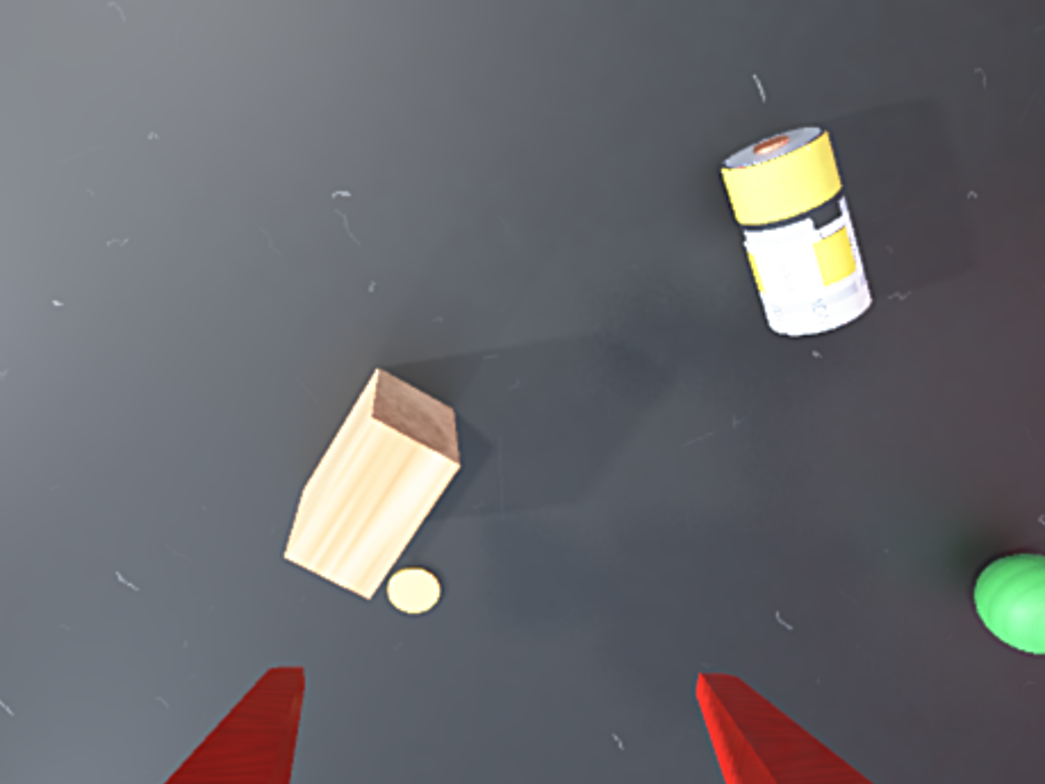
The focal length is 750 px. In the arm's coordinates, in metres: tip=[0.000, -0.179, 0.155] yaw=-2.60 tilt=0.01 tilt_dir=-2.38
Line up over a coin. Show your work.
Coin: pixel (413, 589)
Spot straight below the gripper: (459, 395)
Gap right in the image ≈ -0.015 m
Gap up in the image ≈ -0.073 m
Image right, in the arm's axes = (cos(yaw), sin(yaw)) = (cos(-2.60), sin(-2.60)) = (-0.857, -0.516)
Image up, in the arm's axes = (-sin(yaw), cos(yaw)) = (0.516, -0.857)
Move = gap right × image right + gap up × image up = -0.015 × (-0.857, -0.516) + (-0.073) × (0.516, -0.857) = (-0.025, 0.070) m
Target = tip + move = (0.000, -0.179) + (-0.025, 0.070) = (-0.025, -0.109) m
Distance to move = √((-0.025)² + 0.070²) = 0.074 m
Lined up before the move (within 0.02 m)? 0.074 ≥ 0.02, so no
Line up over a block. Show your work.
Block: pixel (374, 484)
Spot straight below the gripper: (459, 395)
Gap right in the image ≈ -0.026 m
Gap up in the image ≈ -0.011 m
Image right, in the arm's axes = (cos(yaw), sin(yaw)) = (cos(-2.60), sin(-2.60)) = (-0.857, -0.516)
Image up, in the arm's axes = (-sin(yaw), cos(yaw)) = (0.516, -0.857)
Move = gap right × image right + gap up × image up = -0.026 × (-0.857, -0.516) + (-0.011) × (0.516, -0.857) = (0.017, 0.023) m
Target = tip + move = (0.000, -0.179) + (0.017, 0.023) = (0.017, -0.156) m
Distance to move = √(0.017² + 0.023²) = 0.029 m
Lined up before the move (within 0.02 m)? 0.029 ≥ 0.02, so no
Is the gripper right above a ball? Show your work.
Ball: pixel (1037, 602)
Spot straight below the gripper: (459, 395)
Gap right in the image ≈ 0.182 m
Gap up in the image ≈ -0.059 m
Image right, in the arm's axes = (cos(yaw), sin(yaw)) = (cos(-2.60), sin(-2.60)) = (-0.857, -0.516)
Image up, in the arm's axes = (-sin(yaw), cos(yaw)) = (0.516, -0.857)
Move = gap right × image right + gap up × image up = 0.182 × (-0.857, -0.516) + (-0.059) × (0.516, -0.857) = (-0.186, -0.043) m
Target = tip + move = (0.000, -0.179) + (-0.186, -0.043) = (-0.186, -0.222) m
Distance to move = √((-0.186)² + (-0.043)²) = 0.191 m
Lined up (within 0.02 m)? 0.191 ≥ 0.02, so no
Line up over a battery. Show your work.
Battery: pixel (797, 231)
Spot straight below the gripper: (459, 395)
Gap right in the image ≈ 0.085 m
Gap up in the image ≈ 0.056 m
Image right, in the arm's axes = (cos(yaw), sin(yaw)) = (cos(-2.60), sin(-2.60)) = (-0.857, -0.516)
Image up, in the arm's axes = (-sin(yaw), cos(yaw)) = (0.516, -0.857)
Move = gap right × image right + gap up × image up = 0.085 × (-0.857, -0.516) + 0.056 × (0.516, -0.857) = (-0.044, -0.092) m
Target = tip + move = (0.000, -0.179) + (-0.044, -0.092) = (-0.044, -0.271) m
Distance to move = √((-0.044)² + (-0.092)²) = 0.102 m
Lined up before the move (within 0.02 m)? 0.102 ≥ 0.02, so no
